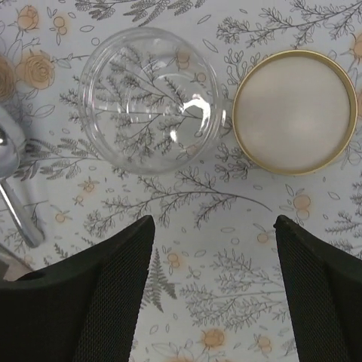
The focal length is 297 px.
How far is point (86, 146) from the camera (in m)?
0.242
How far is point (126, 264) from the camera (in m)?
0.106
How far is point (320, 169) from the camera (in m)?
0.221
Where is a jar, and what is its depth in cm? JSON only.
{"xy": [152, 98], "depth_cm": 22.7}
